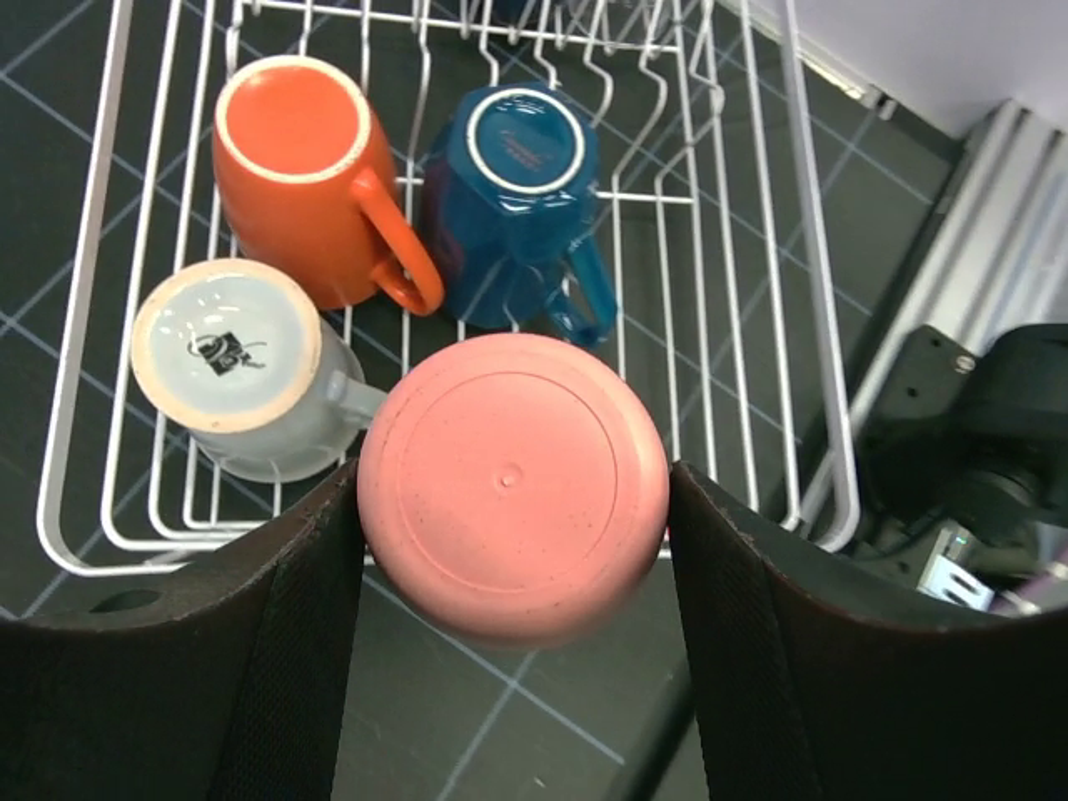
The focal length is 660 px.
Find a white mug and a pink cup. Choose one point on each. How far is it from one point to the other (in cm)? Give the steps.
White mug: at (236, 354), depth ≈ 24.4 cm
Pink cup: at (513, 479), depth ≈ 11.0 cm
Difference across the image ≈ 11.3 cm
Depth difference = 24.4 - 11.0 = 13.4 cm
Distance = sqrt(difference across the image^2 + depth difference^2) = sqrt(11.3^2 + 13.4^2) = 17.5 cm
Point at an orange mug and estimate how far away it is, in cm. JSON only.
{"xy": [302, 157], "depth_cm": 24.9}
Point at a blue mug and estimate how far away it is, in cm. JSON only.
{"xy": [509, 184], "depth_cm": 25.3}
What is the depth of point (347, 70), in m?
0.405
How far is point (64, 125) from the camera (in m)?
0.370
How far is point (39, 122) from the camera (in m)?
0.369
